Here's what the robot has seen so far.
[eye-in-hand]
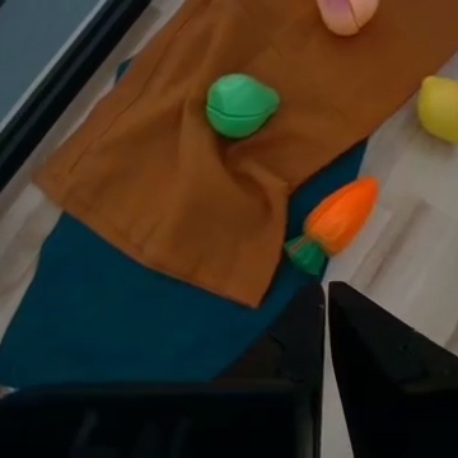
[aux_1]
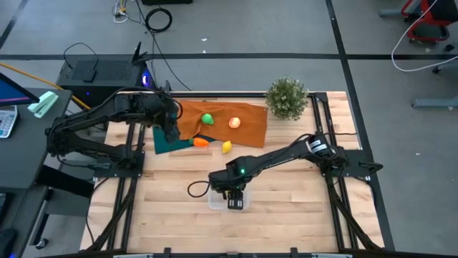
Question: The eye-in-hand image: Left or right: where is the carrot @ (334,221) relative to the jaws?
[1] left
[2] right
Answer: [2] right

